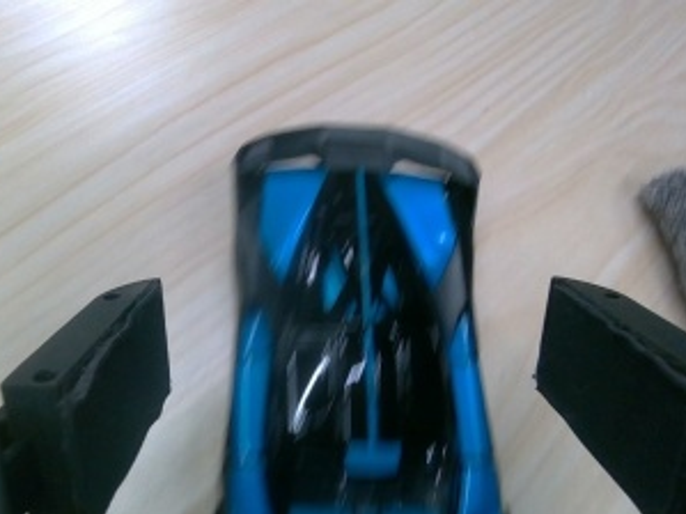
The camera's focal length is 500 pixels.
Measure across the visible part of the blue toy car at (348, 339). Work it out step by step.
Physical size ≈ 6.0 cm
Opposite edges: (239, 339), (473, 339)
Size in pixels = 473 - 239 = 234 px
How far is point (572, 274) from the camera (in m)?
0.169
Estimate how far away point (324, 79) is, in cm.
19.5
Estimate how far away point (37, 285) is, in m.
0.150
